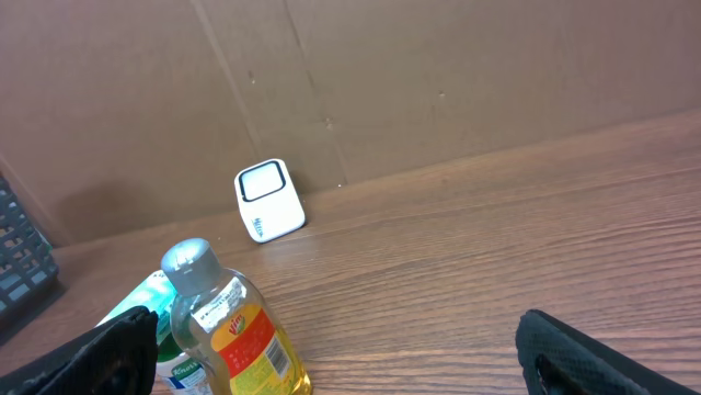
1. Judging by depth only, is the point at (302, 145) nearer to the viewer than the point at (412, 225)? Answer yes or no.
No
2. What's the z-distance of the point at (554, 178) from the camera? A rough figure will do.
0.46 m
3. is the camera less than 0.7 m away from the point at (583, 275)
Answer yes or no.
Yes
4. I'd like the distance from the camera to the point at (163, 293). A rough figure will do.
0.29 m
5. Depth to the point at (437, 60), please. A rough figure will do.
0.54 m
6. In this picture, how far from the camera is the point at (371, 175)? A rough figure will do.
0.64 m
